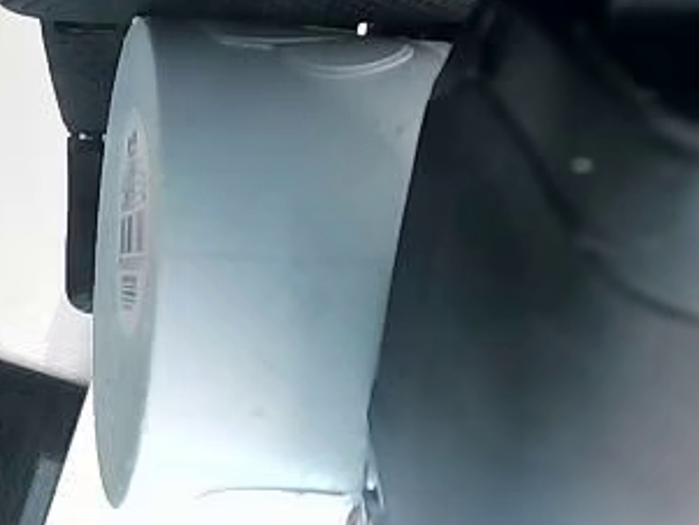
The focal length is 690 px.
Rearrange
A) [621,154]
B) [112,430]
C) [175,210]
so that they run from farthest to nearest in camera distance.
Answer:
[112,430] > [175,210] > [621,154]

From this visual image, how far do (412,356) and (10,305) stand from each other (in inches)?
25.16

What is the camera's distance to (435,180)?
6.3 cm

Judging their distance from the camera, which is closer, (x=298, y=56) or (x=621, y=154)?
(x=621, y=154)

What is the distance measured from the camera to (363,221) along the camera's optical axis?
0.072 m

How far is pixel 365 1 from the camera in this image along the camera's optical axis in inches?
3.19

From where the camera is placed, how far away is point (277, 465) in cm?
7.6

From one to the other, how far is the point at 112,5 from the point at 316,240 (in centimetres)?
4.2

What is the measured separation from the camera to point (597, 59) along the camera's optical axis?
48 millimetres

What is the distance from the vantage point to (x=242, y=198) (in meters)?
0.070

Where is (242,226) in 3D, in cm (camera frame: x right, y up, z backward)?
(-1.1, 0.4, -7.0)

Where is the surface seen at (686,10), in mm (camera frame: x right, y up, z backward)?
(23, 18, -50)

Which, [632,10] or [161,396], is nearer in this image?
[632,10]

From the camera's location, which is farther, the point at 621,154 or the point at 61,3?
the point at 61,3

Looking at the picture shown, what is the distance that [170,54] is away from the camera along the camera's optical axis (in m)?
0.075

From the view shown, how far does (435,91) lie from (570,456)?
33mm

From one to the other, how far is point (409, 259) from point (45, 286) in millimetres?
621

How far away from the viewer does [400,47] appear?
0.084 m

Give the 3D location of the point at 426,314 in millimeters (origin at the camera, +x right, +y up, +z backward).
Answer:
(7, -5, -66)

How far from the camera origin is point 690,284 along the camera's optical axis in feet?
0.156

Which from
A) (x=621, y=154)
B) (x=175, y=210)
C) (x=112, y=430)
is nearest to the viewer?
(x=621, y=154)

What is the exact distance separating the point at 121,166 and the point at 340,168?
0.036 meters

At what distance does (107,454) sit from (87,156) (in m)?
0.054
